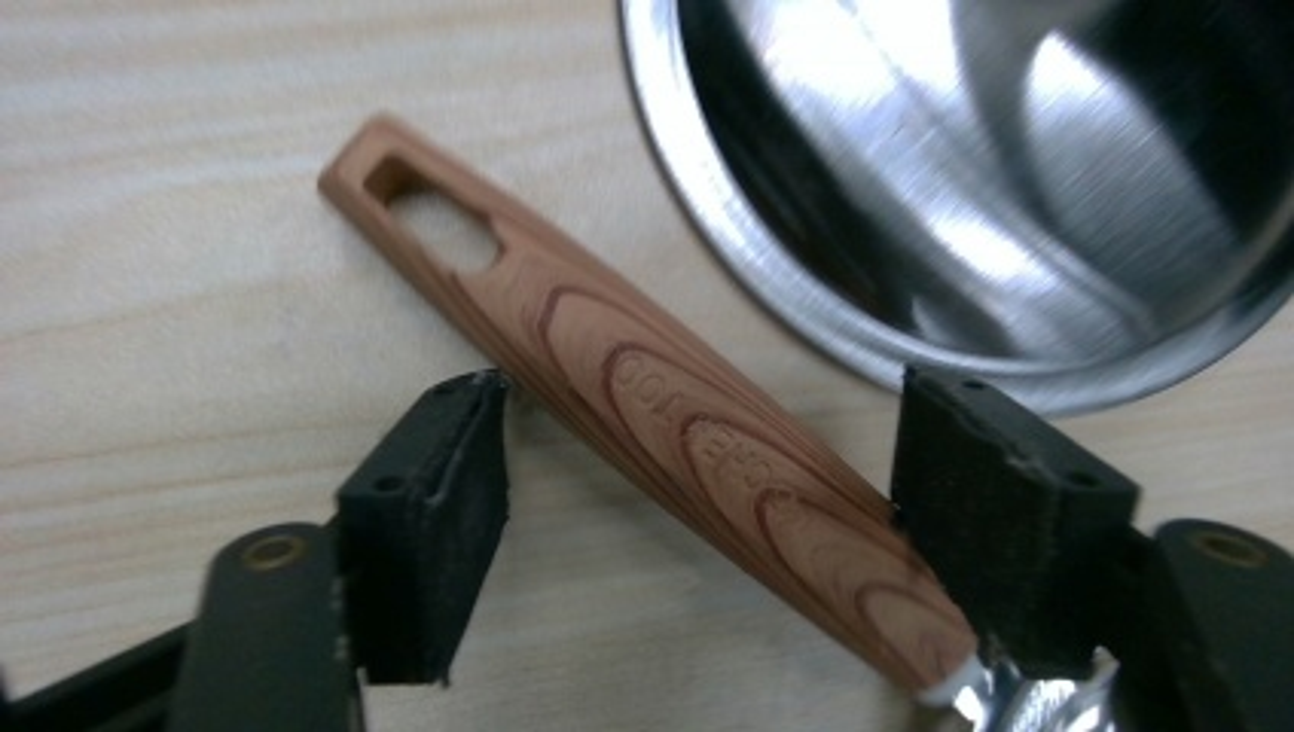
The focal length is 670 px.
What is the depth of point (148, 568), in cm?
10.6
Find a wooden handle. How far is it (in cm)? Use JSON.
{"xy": [648, 394], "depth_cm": 9.9}
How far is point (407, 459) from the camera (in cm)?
6.9
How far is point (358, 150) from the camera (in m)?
0.103
